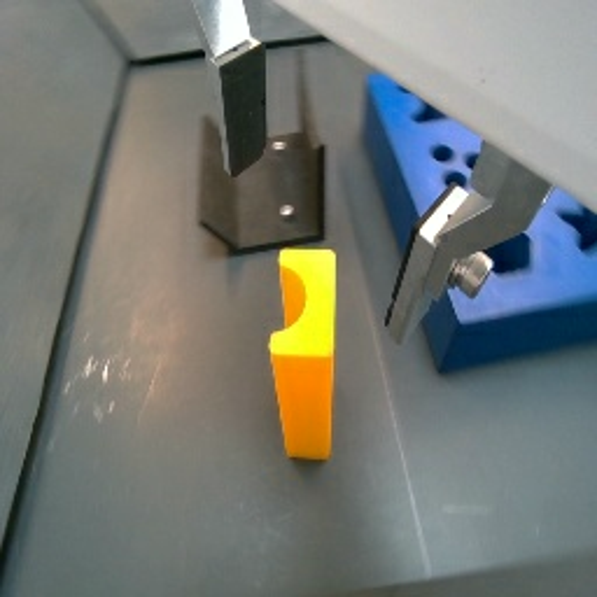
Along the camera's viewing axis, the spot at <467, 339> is 23.5 centimeters out.
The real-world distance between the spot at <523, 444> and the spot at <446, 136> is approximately 19.0 centimeters.
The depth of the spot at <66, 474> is 24.4 centimeters.
